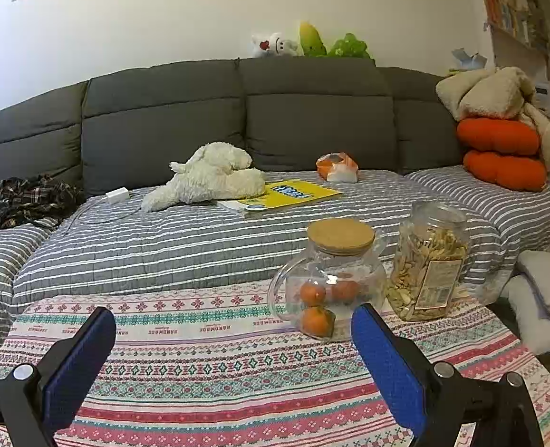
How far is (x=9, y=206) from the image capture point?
1.943 feet

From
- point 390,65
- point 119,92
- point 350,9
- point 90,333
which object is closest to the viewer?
point 90,333

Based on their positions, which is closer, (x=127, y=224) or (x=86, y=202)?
(x=127, y=224)

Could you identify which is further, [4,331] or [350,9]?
[350,9]

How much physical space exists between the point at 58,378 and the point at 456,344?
417 mm

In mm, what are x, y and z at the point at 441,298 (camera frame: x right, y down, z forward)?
(238, 102, 357)

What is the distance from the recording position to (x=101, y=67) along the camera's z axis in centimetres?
91.7

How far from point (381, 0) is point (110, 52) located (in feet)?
4.19

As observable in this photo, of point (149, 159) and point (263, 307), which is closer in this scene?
point (263, 307)

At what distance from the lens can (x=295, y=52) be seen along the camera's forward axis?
1.05 metres

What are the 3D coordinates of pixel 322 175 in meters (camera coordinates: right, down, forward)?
(0.144, -0.143, 0.864)

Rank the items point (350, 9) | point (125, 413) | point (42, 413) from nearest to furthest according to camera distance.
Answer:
point (42, 413)
point (125, 413)
point (350, 9)

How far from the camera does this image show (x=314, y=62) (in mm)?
1007

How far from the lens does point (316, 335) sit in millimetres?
348

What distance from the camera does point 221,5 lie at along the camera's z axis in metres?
0.96

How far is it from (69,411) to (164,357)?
0.29 metres

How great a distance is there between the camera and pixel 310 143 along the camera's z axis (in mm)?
955

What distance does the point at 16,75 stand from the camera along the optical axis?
0.80 meters

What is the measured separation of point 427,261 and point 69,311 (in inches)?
20.61

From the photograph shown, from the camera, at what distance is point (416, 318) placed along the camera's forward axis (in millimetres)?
365

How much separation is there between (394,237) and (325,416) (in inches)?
14.57

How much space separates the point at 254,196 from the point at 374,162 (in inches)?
21.96

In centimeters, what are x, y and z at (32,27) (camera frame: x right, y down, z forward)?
(-105.2, -92.4, 75.2)
